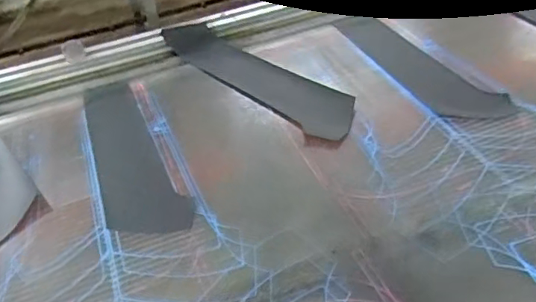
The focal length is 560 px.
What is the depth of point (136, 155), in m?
0.862
